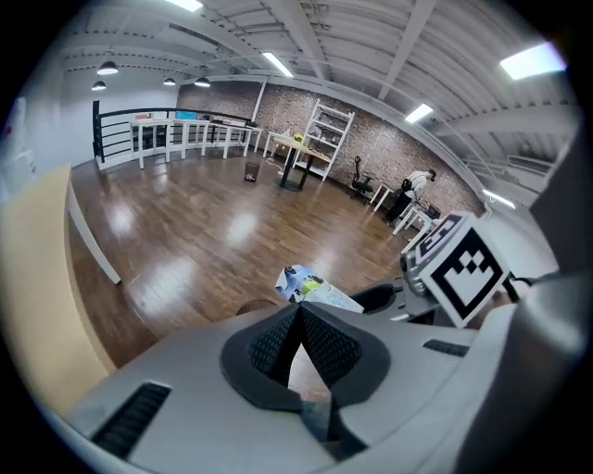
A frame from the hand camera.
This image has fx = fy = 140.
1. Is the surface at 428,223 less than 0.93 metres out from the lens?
no
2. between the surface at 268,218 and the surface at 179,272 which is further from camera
the surface at 268,218
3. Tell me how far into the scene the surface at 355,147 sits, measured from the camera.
~3.52 metres
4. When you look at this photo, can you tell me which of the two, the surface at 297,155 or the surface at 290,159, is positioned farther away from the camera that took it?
the surface at 297,155
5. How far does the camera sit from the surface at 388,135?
~3.11 metres
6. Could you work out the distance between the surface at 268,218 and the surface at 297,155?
~3.04 metres
